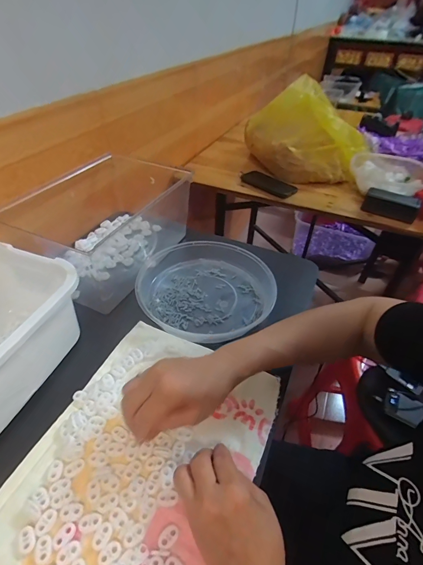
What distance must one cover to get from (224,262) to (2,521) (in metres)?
0.48

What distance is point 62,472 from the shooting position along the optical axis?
0.34 meters

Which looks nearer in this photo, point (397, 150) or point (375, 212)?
point (375, 212)

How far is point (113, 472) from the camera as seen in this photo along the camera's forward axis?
1.125 ft

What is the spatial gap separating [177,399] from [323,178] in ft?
2.84

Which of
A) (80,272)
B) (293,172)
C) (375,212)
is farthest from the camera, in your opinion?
(293,172)

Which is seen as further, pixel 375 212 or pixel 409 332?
pixel 375 212

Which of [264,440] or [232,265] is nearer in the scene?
[264,440]

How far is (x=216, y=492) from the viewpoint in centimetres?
28.0

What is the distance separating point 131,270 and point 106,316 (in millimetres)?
118

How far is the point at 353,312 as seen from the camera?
1.315ft

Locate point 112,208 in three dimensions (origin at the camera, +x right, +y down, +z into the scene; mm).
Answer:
(-244, -183, 770)

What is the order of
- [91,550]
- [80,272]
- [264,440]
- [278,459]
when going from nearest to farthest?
1. [91,550]
2. [264,440]
3. [278,459]
4. [80,272]

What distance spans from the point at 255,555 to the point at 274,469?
235mm

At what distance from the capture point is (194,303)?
54.4 cm

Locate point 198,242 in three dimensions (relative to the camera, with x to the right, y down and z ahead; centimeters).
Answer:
(-2.7, -8.0, 62.5)

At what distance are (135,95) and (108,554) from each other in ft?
4.38

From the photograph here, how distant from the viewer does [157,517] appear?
31.6cm

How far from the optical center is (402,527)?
249 millimetres

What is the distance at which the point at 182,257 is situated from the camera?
0.63 m

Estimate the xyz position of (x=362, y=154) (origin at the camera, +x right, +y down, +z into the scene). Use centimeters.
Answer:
(48.5, -40.8, 99.5)

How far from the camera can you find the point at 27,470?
0.35m

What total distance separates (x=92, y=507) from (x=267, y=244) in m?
1.70
